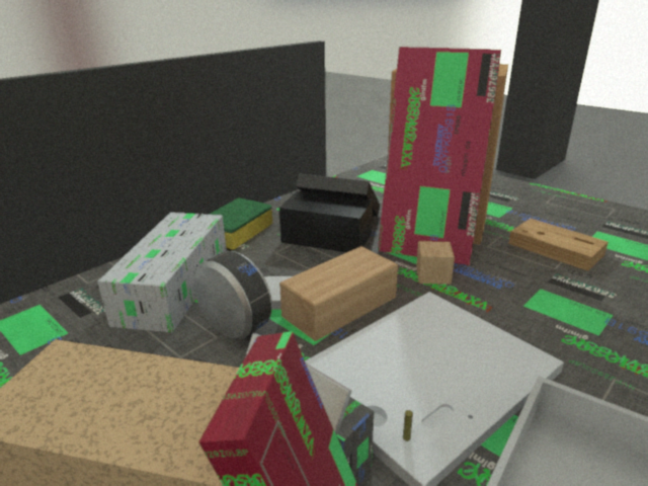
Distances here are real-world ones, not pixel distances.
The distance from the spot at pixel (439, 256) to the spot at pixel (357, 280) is 118 mm.
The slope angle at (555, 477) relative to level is 0 degrees.
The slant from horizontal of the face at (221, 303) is 90 degrees.
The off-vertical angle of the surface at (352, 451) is 0 degrees.
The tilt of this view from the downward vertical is 63 degrees.
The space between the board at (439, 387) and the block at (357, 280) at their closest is 26 mm.
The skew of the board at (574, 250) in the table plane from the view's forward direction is 44 degrees.
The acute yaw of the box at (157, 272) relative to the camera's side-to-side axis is 81 degrees.
